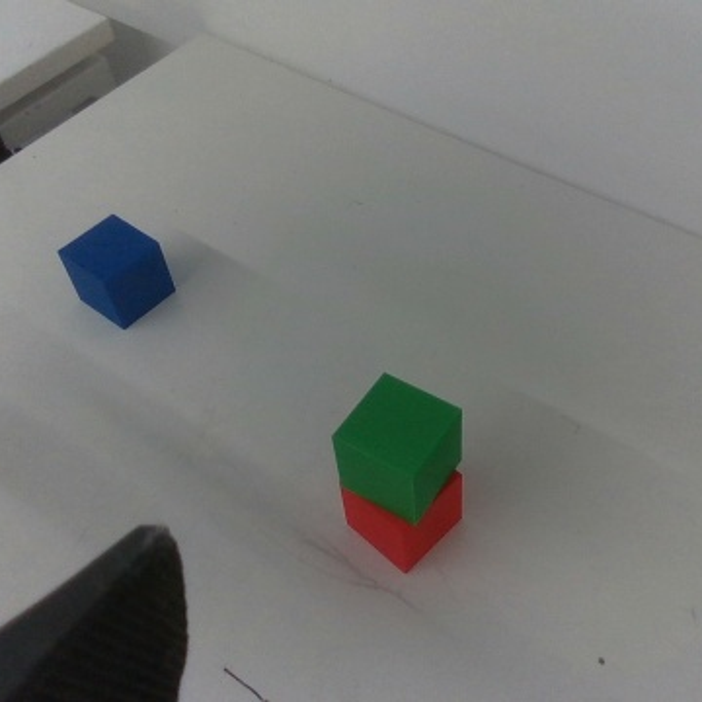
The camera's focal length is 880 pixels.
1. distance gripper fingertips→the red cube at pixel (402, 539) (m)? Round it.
0.37 meters
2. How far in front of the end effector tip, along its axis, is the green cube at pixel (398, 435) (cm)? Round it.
31 centimeters
